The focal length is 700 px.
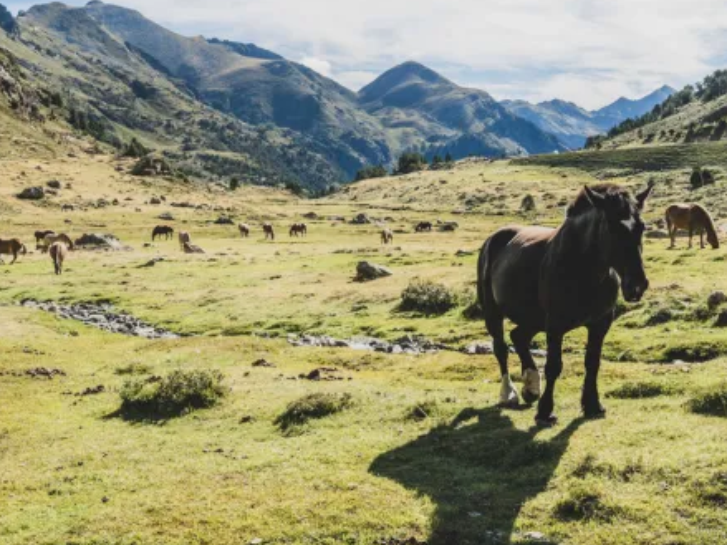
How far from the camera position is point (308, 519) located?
36.9ft

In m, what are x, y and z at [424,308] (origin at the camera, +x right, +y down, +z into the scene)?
(3.09, 1.87, 36.05)

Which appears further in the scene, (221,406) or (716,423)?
(221,406)

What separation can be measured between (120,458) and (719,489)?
11.6 meters

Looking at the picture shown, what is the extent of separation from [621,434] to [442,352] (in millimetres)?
13127

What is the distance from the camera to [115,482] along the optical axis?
540 inches

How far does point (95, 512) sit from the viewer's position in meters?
12.3

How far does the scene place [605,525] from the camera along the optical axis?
33.7 feet

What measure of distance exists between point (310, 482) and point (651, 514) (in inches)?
222

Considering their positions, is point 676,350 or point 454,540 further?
point 676,350

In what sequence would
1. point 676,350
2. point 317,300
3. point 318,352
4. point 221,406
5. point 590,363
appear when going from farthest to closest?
point 317,300
point 318,352
point 676,350
point 221,406
point 590,363

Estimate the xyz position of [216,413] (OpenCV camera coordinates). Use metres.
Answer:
(-3.99, 3.80, 18.79)

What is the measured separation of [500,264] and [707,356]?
399 inches

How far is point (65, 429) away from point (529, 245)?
1268 cm

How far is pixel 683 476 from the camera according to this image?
448 inches

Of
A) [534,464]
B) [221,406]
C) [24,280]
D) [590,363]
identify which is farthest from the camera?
[24,280]

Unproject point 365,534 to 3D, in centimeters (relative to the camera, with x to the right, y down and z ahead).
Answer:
(1, 395, 1066)

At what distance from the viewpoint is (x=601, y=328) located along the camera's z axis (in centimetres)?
1459

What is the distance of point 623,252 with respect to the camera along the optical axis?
12304 mm

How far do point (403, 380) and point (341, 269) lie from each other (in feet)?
118

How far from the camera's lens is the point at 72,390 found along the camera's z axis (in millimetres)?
23290

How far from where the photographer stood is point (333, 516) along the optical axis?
1125 cm

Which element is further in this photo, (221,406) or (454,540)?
(221,406)
